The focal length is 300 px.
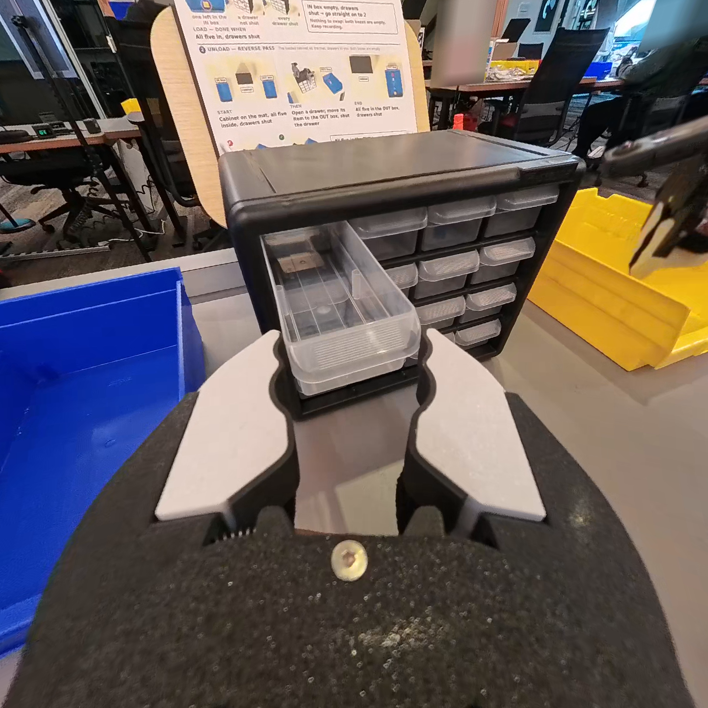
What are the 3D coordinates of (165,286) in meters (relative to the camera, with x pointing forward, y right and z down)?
(0.353, -0.224, -0.080)

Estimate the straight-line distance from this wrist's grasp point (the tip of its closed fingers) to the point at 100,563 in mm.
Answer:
111

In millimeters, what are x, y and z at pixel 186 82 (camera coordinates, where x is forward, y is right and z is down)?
(338, -191, -310)

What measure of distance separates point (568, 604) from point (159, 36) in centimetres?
53.5

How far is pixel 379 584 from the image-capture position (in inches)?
1.82

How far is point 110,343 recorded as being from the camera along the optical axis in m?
0.36

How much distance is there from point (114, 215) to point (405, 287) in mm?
3141

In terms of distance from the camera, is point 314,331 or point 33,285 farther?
point 33,285

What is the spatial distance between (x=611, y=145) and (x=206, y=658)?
4.21 meters

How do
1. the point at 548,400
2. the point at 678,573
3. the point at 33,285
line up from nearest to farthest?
the point at 678,573 < the point at 548,400 < the point at 33,285

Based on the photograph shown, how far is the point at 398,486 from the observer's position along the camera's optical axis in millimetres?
266

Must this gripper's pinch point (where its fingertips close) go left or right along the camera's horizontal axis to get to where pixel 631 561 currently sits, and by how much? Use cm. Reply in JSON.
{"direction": "right", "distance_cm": 5.0}

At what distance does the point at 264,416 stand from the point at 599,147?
4638 mm

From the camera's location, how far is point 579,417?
0.31 meters

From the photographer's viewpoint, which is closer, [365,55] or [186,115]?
[186,115]

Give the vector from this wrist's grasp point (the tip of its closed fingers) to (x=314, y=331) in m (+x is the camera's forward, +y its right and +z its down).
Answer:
(0.043, -0.024, -0.004)

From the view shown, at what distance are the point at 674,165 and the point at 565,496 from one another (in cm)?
48.0

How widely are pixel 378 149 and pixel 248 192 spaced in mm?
135

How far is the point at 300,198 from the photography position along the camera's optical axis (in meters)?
0.17

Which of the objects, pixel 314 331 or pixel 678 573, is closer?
pixel 314 331

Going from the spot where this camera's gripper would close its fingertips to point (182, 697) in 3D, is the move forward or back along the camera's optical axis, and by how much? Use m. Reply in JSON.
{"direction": "back", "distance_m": 0.107}

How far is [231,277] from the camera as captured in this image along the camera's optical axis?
526 mm

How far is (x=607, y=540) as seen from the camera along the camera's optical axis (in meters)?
0.06

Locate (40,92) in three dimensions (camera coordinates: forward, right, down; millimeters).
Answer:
(2049, -2166, -1805)

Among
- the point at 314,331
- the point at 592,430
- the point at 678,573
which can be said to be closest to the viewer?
the point at 314,331

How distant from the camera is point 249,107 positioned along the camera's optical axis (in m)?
0.36

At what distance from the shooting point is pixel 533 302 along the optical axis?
0.45 meters
